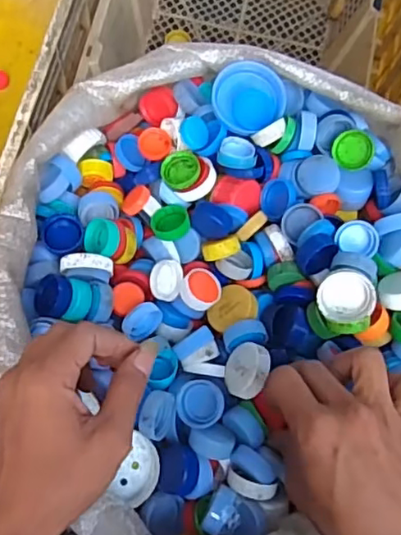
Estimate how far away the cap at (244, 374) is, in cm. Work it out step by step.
Edge pixels: (247, 341), (247, 400)
Physical span ≈ 4.2 cm
Span in the image = 400 - 341 = 59 px
Focal length ≈ 590 px
Distance = focal length · physical span / span in the image = 590 · 4.2 / 59 = 42.0 cm
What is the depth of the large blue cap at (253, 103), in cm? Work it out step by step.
Edge pixels: (248, 60), (248, 137)
Physical span ≈ 6.3 cm
Span in the image = 137 - 60 = 77 px
Distance = focal length · physical span / span in the image = 590 · 6.3 / 77 = 48.3 cm
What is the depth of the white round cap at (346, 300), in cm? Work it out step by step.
Edge pixels: (315, 296), (376, 296)
Physical span ≈ 4.4 cm
Span in the image = 376 - 315 = 61 px
Distance = focal length · physical span / span in the image = 590 · 4.4 / 61 = 42.6 cm
